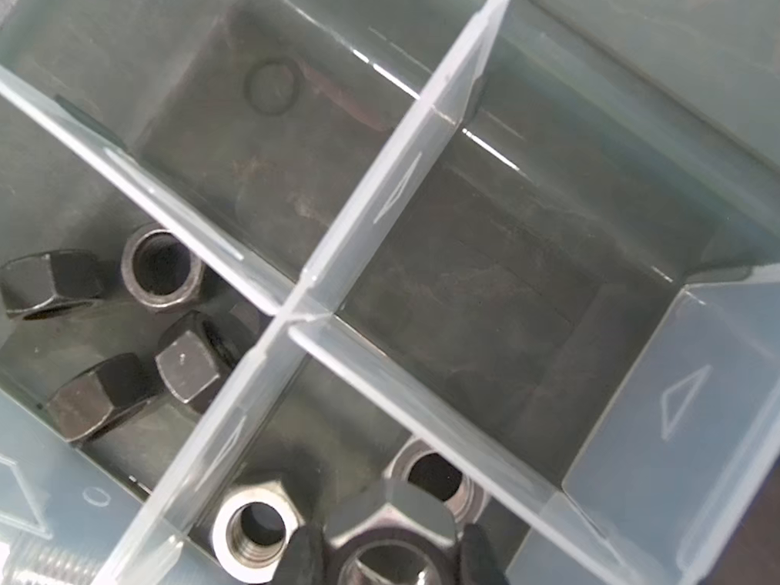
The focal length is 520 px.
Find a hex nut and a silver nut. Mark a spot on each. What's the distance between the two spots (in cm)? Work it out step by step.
Hex nut: pixel (52, 281), depth ≈ 11.8 cm
Silver nut: pixel (258, 518), depth ≈ 13.3 cm
Difference in the image plane ≈ 7.2 cm
Depth difference = 13.3 - 11.8 = 1.5 cm
Total distance = sqrt(difference in the image plane^2 + depth difference^2) = sqrt(7.2^2 + 1.5^2) = 7.4 cm
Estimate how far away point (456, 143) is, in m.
0.14
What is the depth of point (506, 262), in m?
0.14
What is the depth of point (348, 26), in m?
0.14
